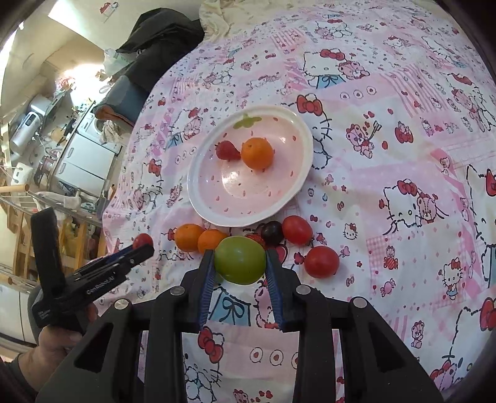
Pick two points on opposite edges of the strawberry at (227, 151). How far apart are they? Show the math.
Physical size ≈ 3.4 cm
Opposite edges: (226, 140), (229, 161)
Size in pixels = √((229 − 226)² + (161 − 140)²) = 21 px
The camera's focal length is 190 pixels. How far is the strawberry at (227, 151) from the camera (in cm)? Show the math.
Depth = focal length × physical size / size in pixels = 190 × 3.4 / 21 = 30.8 cm
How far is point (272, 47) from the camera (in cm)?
35.2
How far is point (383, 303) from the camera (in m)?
0.117
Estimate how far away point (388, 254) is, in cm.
13.2
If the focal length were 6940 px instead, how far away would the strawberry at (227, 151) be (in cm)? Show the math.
Depth = focal length × physical size / size in pixels = 6940 × 3.4 / 21 = 1123.6 cm
